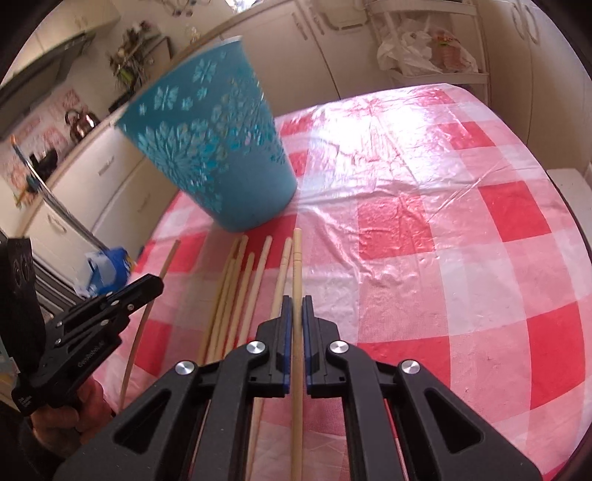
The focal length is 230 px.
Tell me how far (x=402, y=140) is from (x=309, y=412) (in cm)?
25.9

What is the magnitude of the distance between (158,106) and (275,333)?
15.0cm

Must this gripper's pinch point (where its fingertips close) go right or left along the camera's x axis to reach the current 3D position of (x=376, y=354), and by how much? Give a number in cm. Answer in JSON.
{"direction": "right", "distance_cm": 4.3}

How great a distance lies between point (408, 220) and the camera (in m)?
0.155

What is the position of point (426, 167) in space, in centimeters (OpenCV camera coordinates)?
(11.8, -7.4, 17.6)

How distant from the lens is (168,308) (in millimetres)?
202

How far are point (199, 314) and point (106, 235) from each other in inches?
44.76

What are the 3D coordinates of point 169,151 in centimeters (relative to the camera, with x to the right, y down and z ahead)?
(-9.4, -7.0, 13.6)

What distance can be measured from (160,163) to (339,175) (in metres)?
0.166

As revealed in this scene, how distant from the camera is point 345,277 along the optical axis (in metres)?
0.151

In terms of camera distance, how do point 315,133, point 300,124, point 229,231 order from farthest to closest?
point 300,124, point 315,133, point 229,231

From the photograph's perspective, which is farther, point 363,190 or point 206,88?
point 363,190

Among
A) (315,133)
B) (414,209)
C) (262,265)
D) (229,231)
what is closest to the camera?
(414,209)

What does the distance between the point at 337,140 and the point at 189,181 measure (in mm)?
181

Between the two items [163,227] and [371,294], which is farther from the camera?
[163,227]

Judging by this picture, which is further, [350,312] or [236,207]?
[236,207]

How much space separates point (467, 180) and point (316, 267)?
0.151 metres

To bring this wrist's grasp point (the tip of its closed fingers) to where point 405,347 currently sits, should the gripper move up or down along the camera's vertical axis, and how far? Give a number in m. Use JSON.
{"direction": "down", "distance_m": 0.019}

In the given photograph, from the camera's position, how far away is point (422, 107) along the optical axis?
23.3cm

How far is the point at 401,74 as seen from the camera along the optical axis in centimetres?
53.5

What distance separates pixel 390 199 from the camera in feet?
0.568

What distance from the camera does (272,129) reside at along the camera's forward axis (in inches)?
6.92

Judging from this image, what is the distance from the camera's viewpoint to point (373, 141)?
0.227m

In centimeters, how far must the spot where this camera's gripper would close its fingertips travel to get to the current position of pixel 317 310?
2.1

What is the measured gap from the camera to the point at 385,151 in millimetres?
210

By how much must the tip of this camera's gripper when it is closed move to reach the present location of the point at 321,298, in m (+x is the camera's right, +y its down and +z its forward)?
(0.015, -0.002, 0.020)

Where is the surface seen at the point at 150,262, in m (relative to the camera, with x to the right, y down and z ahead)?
(-0.200, 0.021, 0.263)
